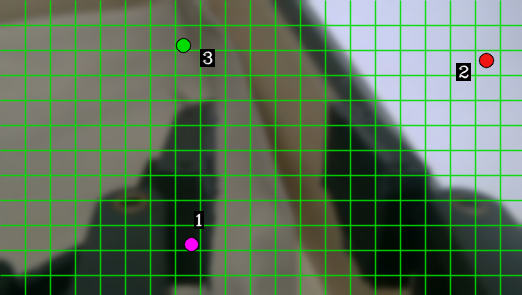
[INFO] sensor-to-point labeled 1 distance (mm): 78
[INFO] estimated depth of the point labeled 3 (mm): 208
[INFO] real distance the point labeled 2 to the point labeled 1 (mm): 298
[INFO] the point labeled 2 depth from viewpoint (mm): 307
